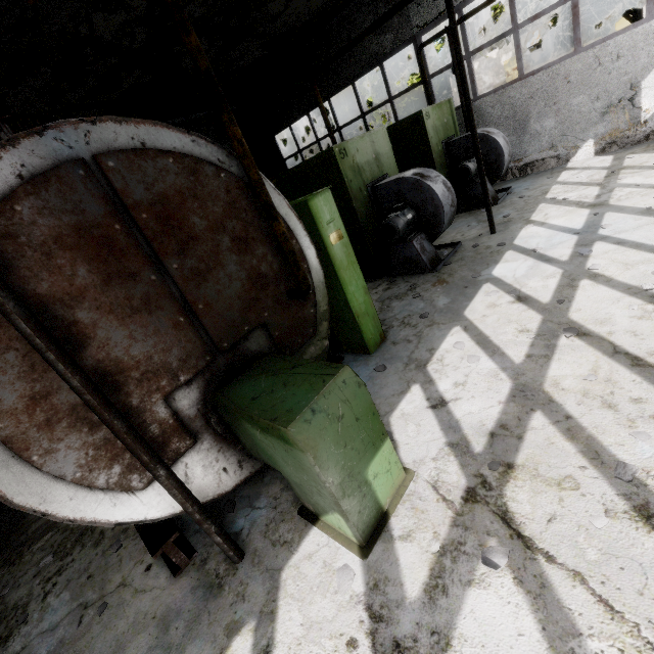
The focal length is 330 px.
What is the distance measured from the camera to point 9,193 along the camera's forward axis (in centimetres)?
225

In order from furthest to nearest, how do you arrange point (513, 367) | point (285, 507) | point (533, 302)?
point (533, 302)
point (513, 367)
point (285, 507)

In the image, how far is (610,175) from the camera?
24.8 ft

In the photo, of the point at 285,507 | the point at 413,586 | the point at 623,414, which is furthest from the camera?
the point at 285,507

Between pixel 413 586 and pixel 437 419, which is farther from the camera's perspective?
pixel 437 419

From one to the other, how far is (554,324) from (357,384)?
117 inches

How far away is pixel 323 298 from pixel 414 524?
2690mm

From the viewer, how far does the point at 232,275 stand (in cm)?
337

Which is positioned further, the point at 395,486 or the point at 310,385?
the point at 395,486

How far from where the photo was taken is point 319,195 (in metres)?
4.24

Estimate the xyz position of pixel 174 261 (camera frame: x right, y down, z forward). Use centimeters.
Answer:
(-139, -60, 297)

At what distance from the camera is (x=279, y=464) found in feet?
9.20

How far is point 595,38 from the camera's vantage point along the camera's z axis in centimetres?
2272

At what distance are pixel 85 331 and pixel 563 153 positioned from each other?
12.6 metres

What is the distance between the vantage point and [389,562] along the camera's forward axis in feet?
8.18

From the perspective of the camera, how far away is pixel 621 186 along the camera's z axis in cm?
677

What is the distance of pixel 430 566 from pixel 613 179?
29.5 ft

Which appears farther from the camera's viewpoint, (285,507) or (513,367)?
(513,367)

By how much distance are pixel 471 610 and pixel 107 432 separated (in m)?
2.91

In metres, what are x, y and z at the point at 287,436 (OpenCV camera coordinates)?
(-0.27, 0.75, 2.23)

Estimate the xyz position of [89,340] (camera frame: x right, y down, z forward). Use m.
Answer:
(-1.85, 0.11, 2.55)

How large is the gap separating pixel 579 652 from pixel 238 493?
3.08 m

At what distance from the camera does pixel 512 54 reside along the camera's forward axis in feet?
84.4
